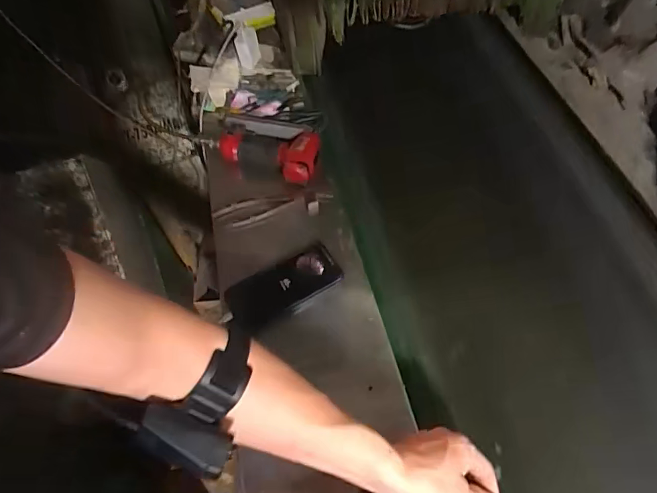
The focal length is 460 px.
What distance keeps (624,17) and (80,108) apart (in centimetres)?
129.1

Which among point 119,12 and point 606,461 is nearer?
point 606,461

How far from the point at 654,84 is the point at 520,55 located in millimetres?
472

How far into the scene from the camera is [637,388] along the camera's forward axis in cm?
58.6

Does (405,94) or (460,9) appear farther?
(405,94)

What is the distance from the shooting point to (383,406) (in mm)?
582

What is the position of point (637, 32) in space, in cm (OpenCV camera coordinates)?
(64.3, -44.4, 95.6)

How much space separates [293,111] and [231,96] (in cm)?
16.5

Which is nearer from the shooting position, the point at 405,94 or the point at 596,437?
the point at 596,437

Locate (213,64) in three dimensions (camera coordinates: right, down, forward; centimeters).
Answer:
(-27.7, -43.8, 110.0)

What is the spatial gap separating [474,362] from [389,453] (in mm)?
294

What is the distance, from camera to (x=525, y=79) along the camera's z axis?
134.0 cm

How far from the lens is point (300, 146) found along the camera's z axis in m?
0.838

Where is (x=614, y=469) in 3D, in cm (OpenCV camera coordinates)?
(35.7, 27.9, 56.9)

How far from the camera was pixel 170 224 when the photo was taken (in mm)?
1400

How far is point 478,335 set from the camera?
2.158 feet

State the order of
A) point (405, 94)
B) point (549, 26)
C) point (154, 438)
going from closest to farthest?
point (154, 438) → point (549, 26) → point (405, 94)

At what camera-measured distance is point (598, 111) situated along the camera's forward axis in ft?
3.151

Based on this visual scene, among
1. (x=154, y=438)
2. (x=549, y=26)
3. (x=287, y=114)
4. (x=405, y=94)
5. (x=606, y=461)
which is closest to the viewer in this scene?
(x=154, y=438)

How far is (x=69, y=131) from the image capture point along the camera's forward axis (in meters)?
1.196

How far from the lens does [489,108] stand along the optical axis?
4.879 feet

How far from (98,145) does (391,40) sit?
830 mm

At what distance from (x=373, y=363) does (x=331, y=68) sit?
0.976 metres
